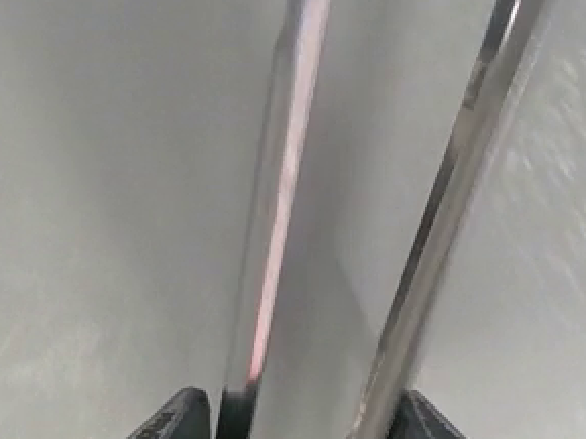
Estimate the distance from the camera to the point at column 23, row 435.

16.9 cm.

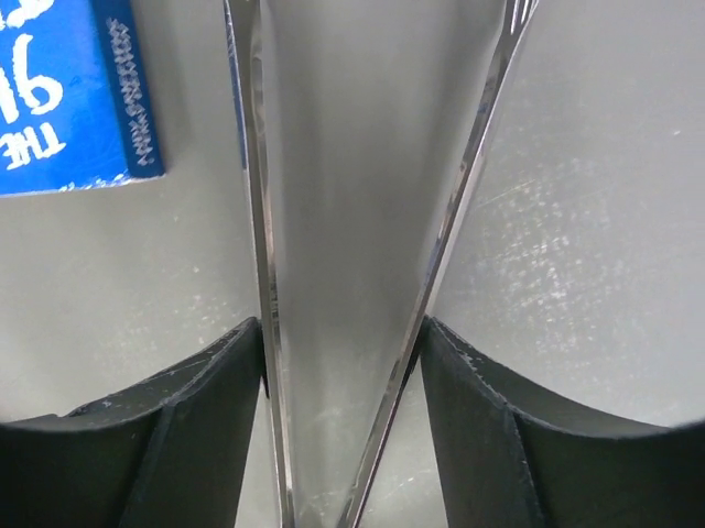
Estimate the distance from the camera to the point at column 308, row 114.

13.4 cm.

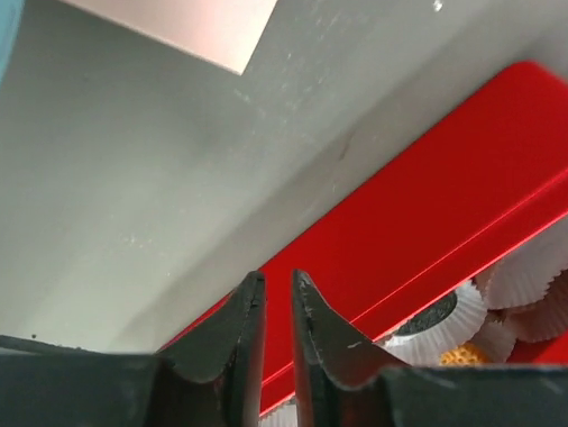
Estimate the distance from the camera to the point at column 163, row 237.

19.0 cm.

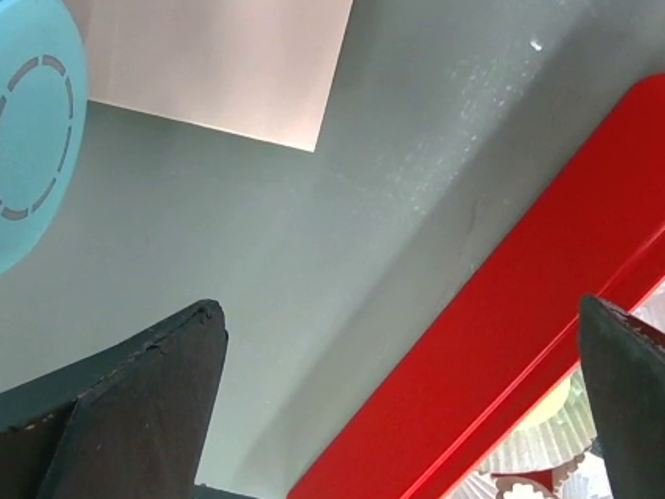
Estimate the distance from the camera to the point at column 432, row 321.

23.0 cm.

